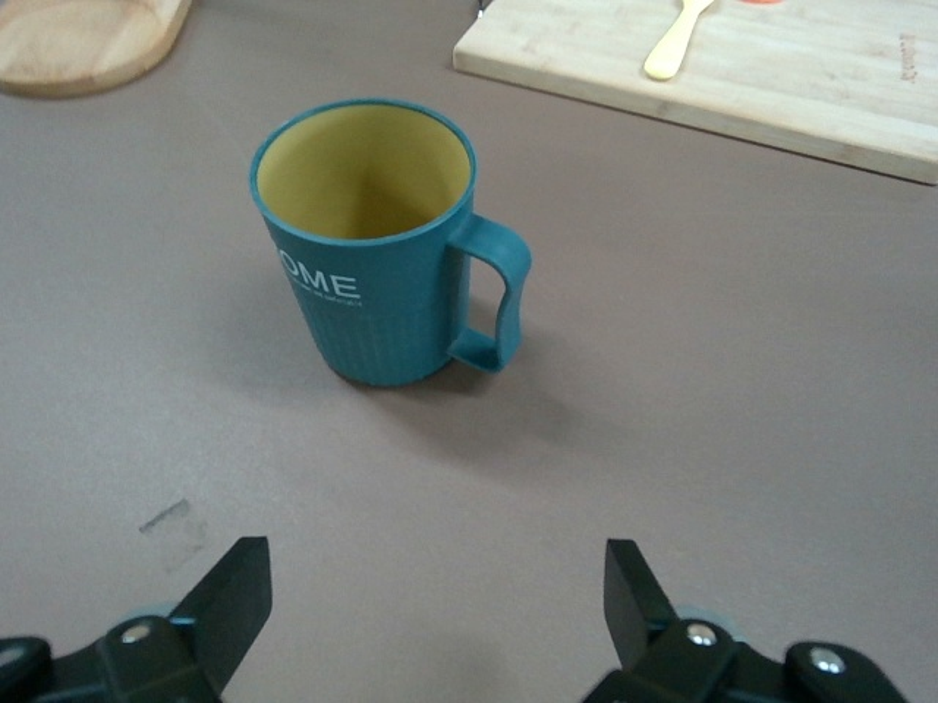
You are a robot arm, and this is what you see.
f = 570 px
Where does the cup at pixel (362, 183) sit relative to the end effector, in its frame, along all three axes, in centimetres? Answer in JSON. Count right and up and forward as positive. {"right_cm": -4.0, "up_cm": 13.3, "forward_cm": 10.7}
Fingertips to the cutting board at pixel (825, 79): how far, in centimetres? Answer in JSON. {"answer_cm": 42.2}
